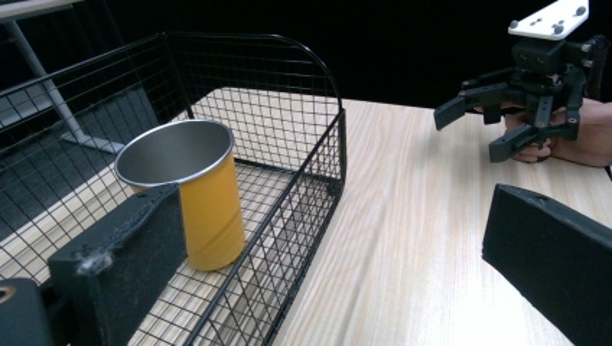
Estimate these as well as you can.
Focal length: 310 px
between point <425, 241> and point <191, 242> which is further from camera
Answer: point <425, 241>
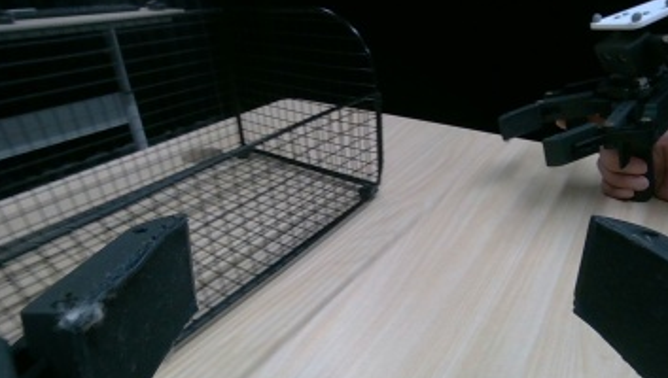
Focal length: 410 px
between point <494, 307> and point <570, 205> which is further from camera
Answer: point <570, 205>
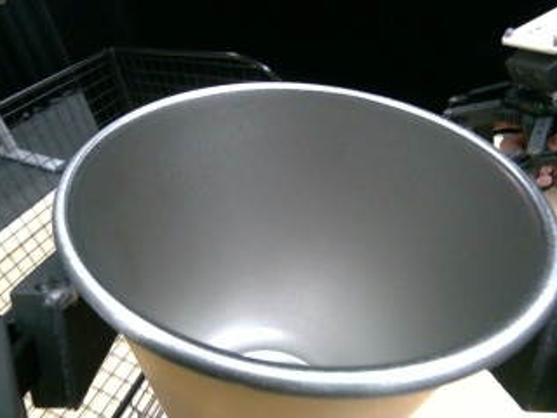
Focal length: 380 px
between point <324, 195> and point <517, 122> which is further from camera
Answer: point <517, 122>
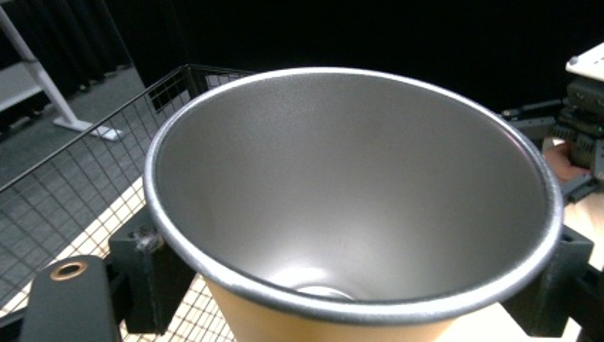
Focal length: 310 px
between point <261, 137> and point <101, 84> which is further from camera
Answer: point <101, 84>
